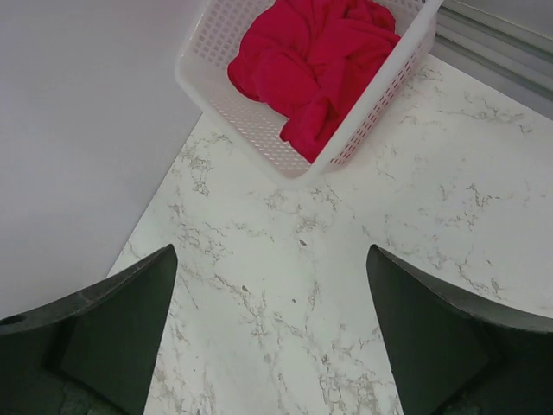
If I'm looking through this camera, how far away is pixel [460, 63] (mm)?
About 366 mm.
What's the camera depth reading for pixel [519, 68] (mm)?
About 329 mm.
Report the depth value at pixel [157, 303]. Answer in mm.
About 126 mm.
